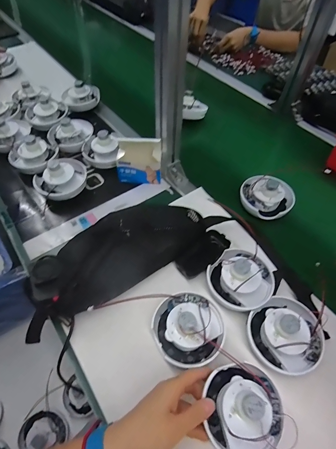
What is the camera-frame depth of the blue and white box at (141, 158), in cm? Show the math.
Edge pixels: (138, 138), (138, 184)
Real size parallel to the image plane: about 10.3 cm
Size in the image = 184 - 138 = 46 px
Focal length: about 270 px
Distance = focal length * real size / size in the image = 270 * 10.3 / 46 = 60.5 cm
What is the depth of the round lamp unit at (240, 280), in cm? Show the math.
Edge pixels: (206, 279), (274, 279)
Real size parallel to the image plane: about 11.4 cm
Size in the image = 274 - 206 = 68 px
Distance = focal length * real size / size in the image = 270 * 11.4 / 68 = 45.3 cm
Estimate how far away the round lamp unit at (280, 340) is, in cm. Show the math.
Edge pixels: (285, 297), (285, 375)
Real size parallel to the image plane: about 11.3 cm
Size in the image = 375 - 297 = 78 px
Distance = focal length * real size / size in the image = 270 * 11.3 / 78 = 39.1 cm
